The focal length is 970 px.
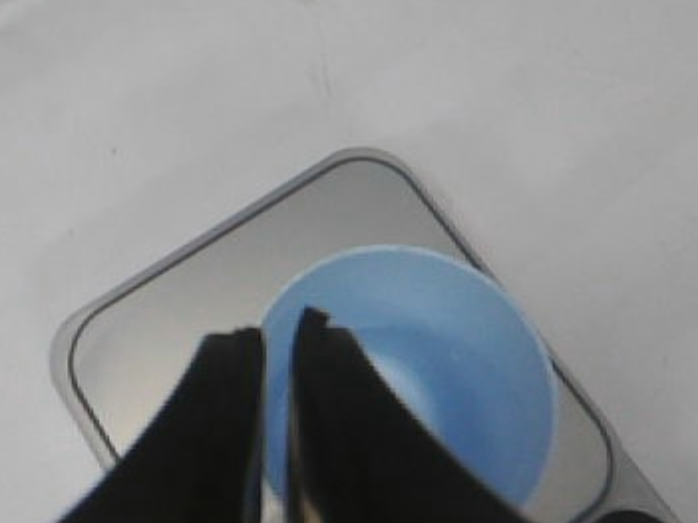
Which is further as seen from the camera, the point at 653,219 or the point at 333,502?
the point at 653,219

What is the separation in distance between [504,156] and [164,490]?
1.062ft

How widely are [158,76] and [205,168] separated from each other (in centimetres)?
4.5

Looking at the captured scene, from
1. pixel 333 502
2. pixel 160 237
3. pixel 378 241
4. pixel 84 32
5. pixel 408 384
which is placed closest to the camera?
pixel 333 502

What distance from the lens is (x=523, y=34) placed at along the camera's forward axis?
1.338 feet

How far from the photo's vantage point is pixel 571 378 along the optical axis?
1.089 ft

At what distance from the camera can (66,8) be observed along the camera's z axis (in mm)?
389

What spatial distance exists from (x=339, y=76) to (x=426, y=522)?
0.330m

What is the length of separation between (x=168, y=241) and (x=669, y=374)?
7.42 inches

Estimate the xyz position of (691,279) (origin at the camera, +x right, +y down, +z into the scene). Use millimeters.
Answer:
(128, 6, 381)

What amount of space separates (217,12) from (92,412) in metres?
0.176

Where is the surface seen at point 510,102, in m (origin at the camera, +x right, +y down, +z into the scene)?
(0.065, -0.065, 0.397)

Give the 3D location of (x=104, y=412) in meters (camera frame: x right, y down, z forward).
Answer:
(-0.077, 0.047, 0.308)

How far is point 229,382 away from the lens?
105 mm

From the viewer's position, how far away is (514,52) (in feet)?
1.327

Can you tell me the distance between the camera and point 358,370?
108 millimetres

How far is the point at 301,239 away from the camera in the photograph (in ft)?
1.084

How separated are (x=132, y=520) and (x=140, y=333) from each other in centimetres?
24.6

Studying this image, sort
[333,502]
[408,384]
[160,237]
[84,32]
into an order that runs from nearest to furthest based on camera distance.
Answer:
1. [333,502]
2. [408,384]
3. [160,237]
4. [84,32]

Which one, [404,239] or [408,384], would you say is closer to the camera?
[408,384]

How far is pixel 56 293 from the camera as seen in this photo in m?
0.353

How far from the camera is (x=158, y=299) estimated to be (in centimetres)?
31.9

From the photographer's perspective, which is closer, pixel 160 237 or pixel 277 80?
pixel 160 237
